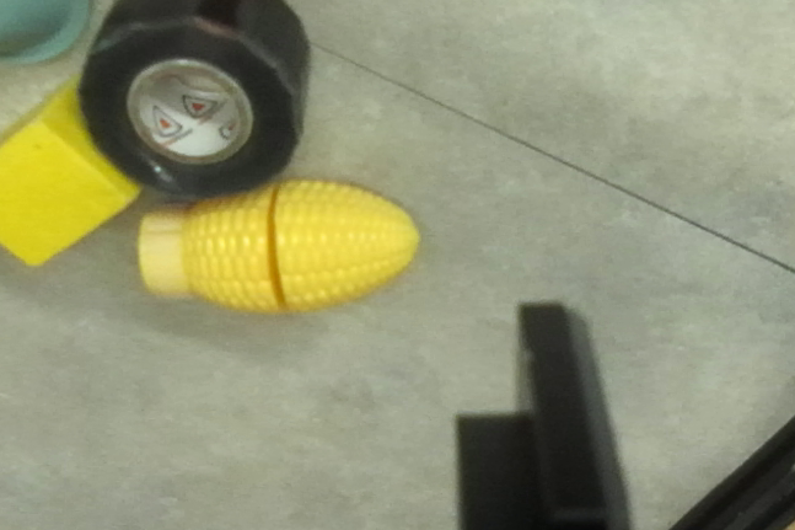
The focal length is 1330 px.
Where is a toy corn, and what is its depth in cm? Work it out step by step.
Location: (286, 247)
Endpoints: (136, 250), (419, 242)
Size in pixels = √((419 − 136)² + (250 − 242)²) = 283 px
True size ≈ 8.1 cm
Depth = focal length × true size ÷ size in pixels = 1330 × 8.1 ÷ 283 = 38.1 cm
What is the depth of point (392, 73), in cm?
36.4
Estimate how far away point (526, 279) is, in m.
0.42
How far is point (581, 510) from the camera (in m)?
0.11
